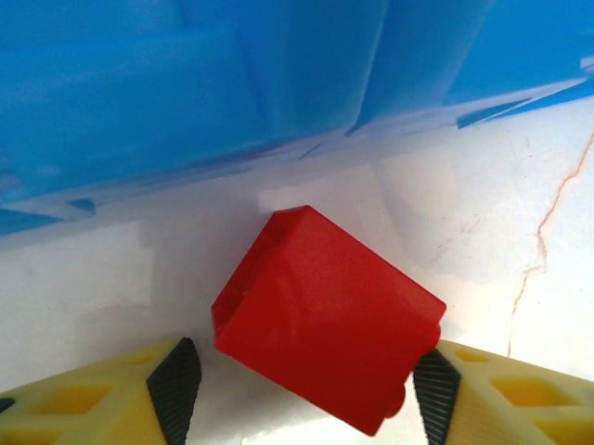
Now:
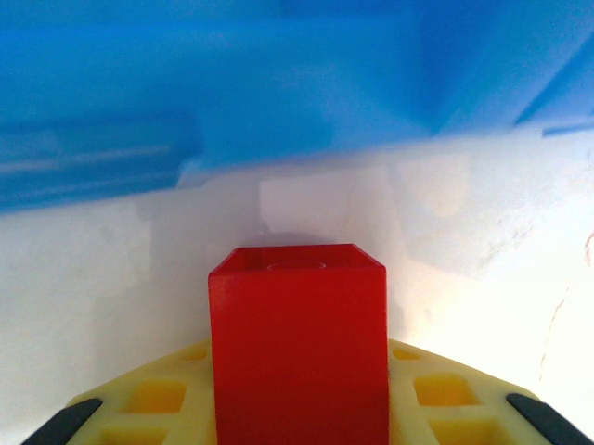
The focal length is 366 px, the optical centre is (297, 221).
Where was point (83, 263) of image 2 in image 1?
[11, 294]
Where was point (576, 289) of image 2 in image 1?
[528, 273]
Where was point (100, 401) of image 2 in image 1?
on the gripper
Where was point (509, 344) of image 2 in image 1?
[464, 335]
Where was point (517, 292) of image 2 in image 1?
[466, 282]
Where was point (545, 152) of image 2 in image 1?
[476, 140]
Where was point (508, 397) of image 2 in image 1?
on the gripper
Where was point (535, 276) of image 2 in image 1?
[484, 264]
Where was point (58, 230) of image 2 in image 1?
out of view
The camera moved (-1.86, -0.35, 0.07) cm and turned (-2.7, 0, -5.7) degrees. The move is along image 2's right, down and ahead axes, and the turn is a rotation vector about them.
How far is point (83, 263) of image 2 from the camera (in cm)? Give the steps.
Same point in image 1: (11, 294)
Lens distortion: small
Without the rotation = (11, 294) rotated by (2.7, 0, 5.7) degrees = (8, 248)
Disparity in x = 8 - 83 = -75 px
Pixels from centre = 8 - 297 = -289 px
Depth = (focal length × move right - pixels from centre × move ahead) / disparity = (366 × (-1.86) - (-289) × 0.07) / (-75) = (-680.76 - (-20.23)) / (-75) = -660.53 / (-75) = 8.8 cm
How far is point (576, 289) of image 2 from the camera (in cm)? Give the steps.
Same point in image 1: (528, 273)
Lens distortion: small
Without the rotation = (528, 273) rotated by (2.7, 0, 5.7) degrees = (521, 278)
Disparity in x = 521 - 576 = -55 px
Pixels from centre = 521 - 297 = 224 px
Depth = (focal length × move right - pixels from centre × move ahead) / disparity = (366 × (-1.86) - 224 × 0.07) / (-55) = (-680.76 - 15.68) / (-55) = -696.44 / (-55) = 12.7 cm
